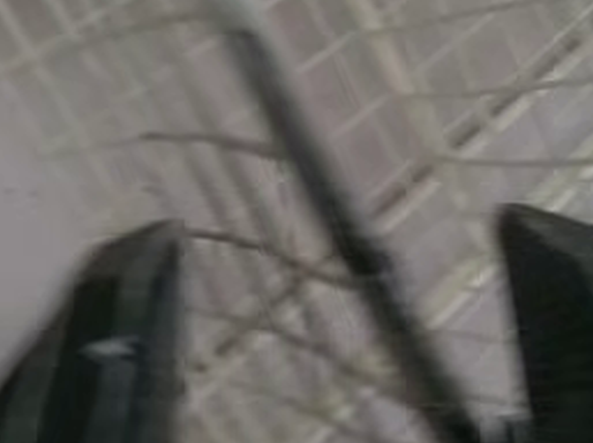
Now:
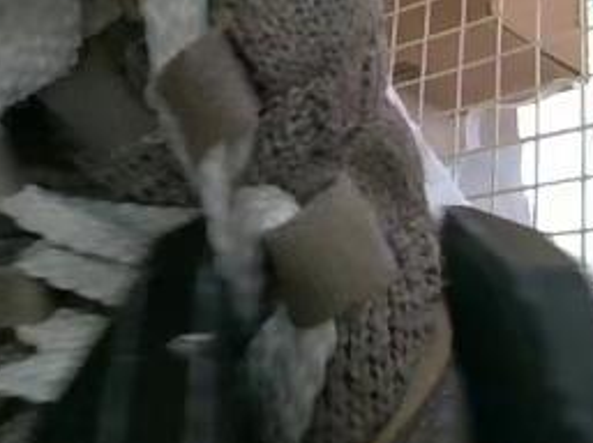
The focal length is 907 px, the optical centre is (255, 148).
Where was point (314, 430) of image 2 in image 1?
moved
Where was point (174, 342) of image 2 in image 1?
on the gripper
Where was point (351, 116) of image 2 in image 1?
moved
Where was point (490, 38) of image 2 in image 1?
out of view
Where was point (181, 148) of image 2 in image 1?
moved
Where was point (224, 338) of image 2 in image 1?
on the gripper
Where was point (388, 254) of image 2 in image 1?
moved
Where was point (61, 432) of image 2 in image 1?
on the gripper
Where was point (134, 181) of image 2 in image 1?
out of view
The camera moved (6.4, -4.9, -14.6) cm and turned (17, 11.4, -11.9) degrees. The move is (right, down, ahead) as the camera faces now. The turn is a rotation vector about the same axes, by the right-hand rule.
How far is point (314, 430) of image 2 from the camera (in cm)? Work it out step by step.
Same point in image 1: it moved, so can't triangulate
Estimated depth: about 7.4 cm
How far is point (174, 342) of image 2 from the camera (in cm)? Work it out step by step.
Same point in image 1: it moves with the camera, so can't triangulate
Estimated depth: about 7.5 cm
